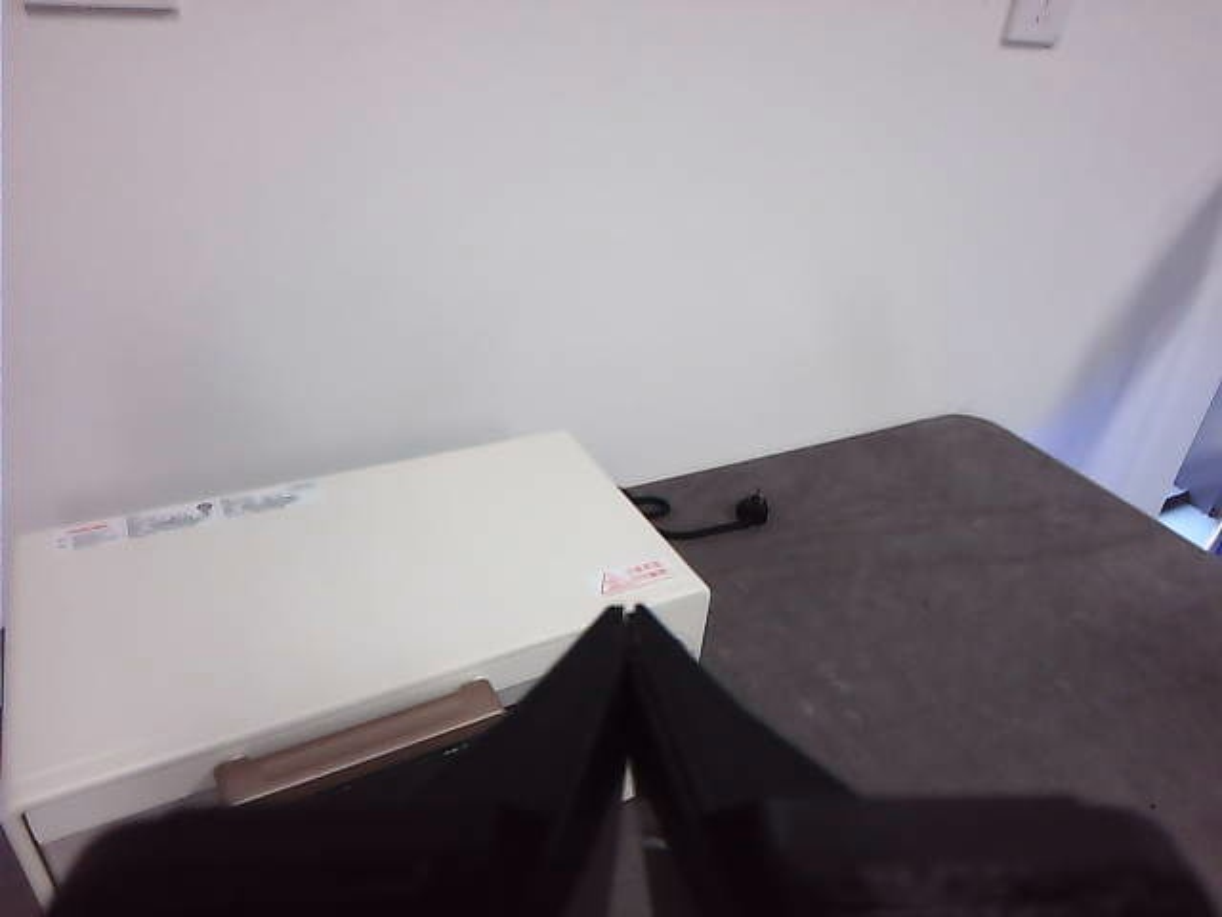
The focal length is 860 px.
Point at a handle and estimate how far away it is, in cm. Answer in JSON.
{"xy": [358, 746], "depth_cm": 42.1}
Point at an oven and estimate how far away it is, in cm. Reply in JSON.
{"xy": [346, 631], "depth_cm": 46.7}
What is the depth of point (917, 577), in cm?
88.8
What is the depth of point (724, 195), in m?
0.84
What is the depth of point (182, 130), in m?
0.60
